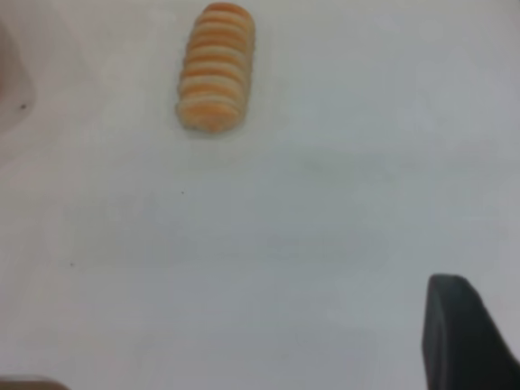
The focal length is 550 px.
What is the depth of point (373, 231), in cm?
46.6
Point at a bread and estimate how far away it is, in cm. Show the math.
Pixel: (215, 67)
Endpoints: (183, 62), (251, 73)
Span in pixels = sqrt((251 - 183)^2 + (73 - 62)^2) = 69 px
Actual span: about 6.4 cm
Distance from the camera = focal length * actual span / span in pixels = 550 * 6.4 / 69 = 51.0 cm
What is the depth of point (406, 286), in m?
0.443
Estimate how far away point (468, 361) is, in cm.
9.0
